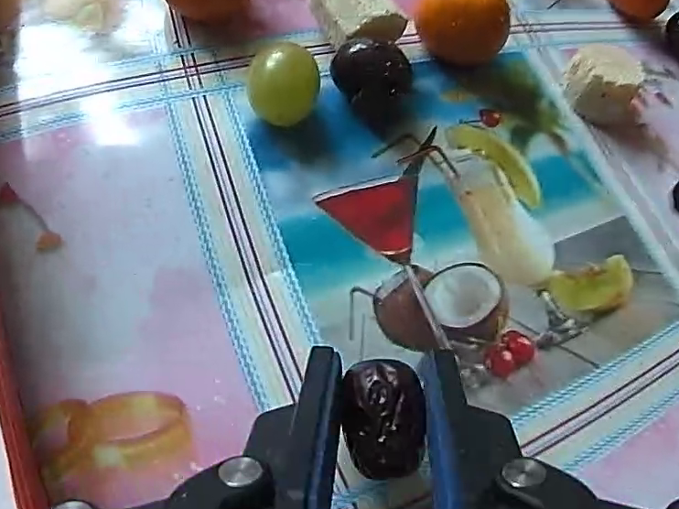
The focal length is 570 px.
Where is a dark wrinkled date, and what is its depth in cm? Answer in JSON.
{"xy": [385, 416], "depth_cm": 10.6}
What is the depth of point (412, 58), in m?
0.204
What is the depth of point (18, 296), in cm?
12.6
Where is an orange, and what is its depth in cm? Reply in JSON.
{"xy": [461, 15], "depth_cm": 18.6}
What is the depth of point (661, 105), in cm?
23.7
